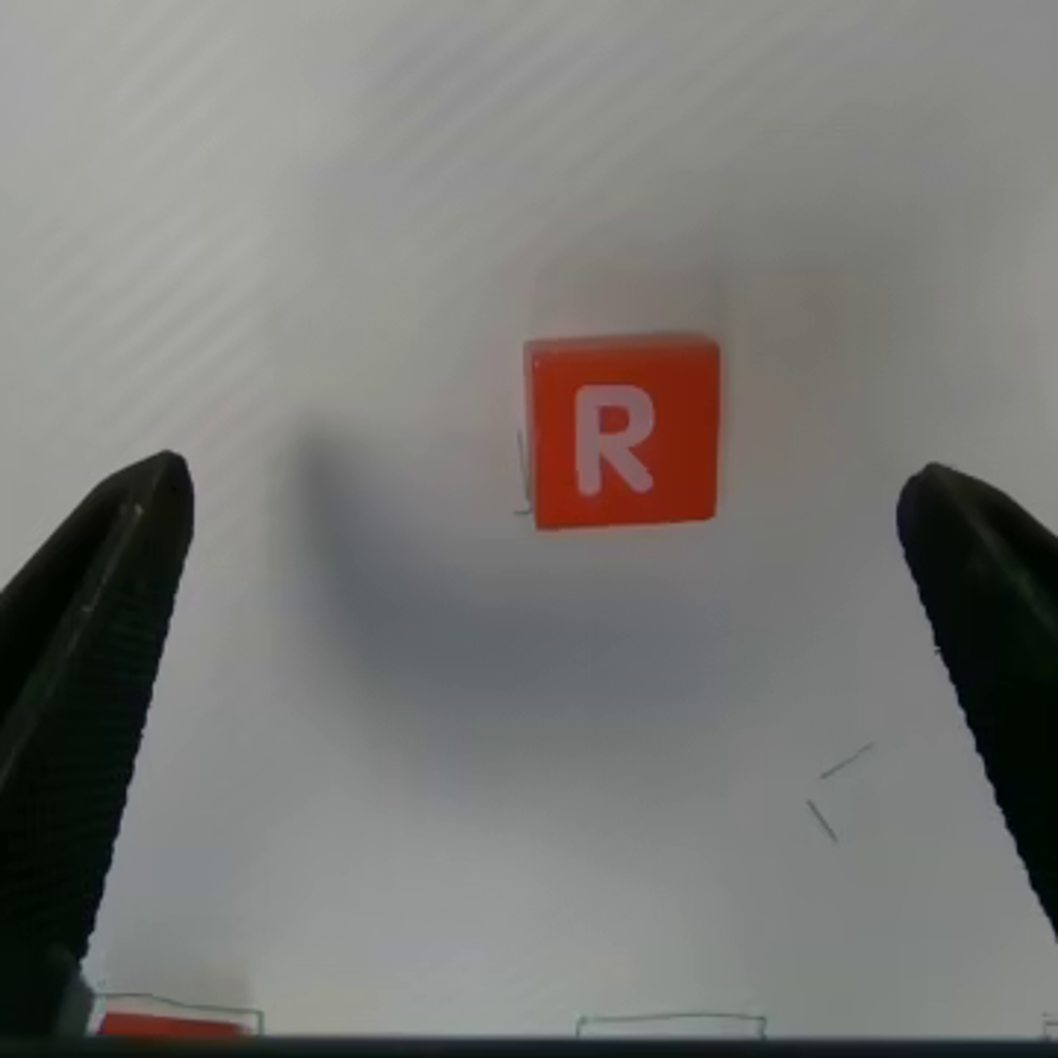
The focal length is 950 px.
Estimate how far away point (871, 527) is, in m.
0.172
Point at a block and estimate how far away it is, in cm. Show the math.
Pixel: (621, 392)
Edge pixels: (529, 434), (717, 428)
Size in pixels = sqrt((717 - 529)^2 + (434 - 428)^2) = 188 px
True size ≈ 3.0 cm
Depth = focal length * true size / size in pixels = 950 * 3.0 / 188 = 15.2 cm
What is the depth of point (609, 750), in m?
0.187
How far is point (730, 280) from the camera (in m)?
0.158
